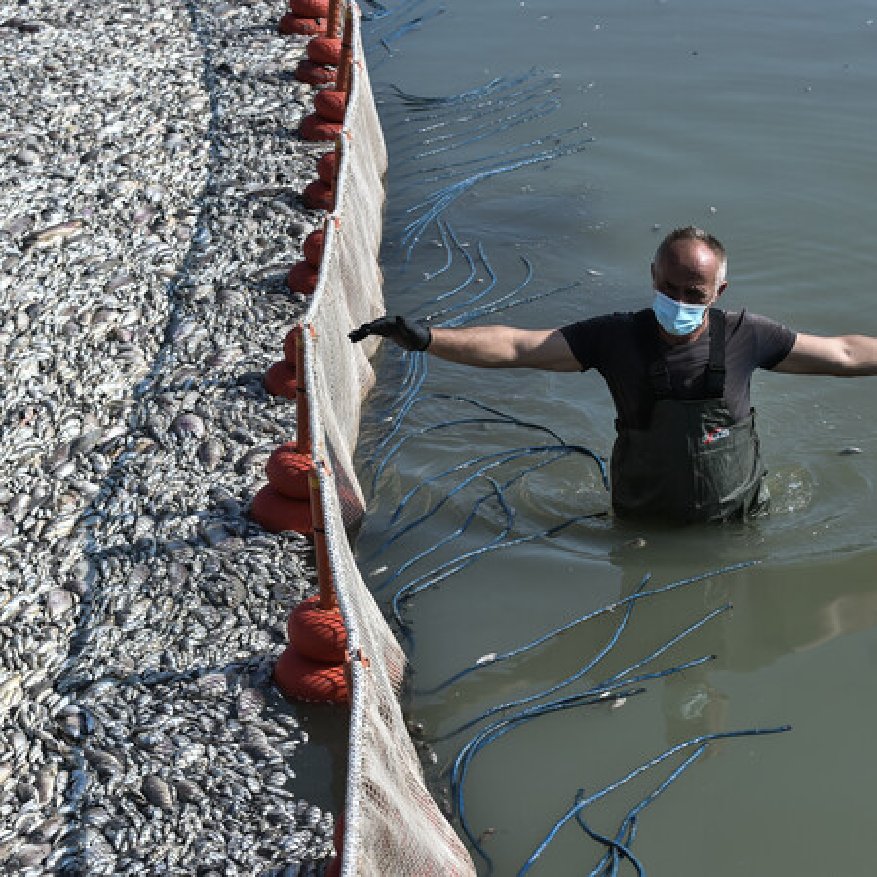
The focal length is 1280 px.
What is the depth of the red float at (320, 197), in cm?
959.4
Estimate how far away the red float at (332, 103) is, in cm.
1054.7
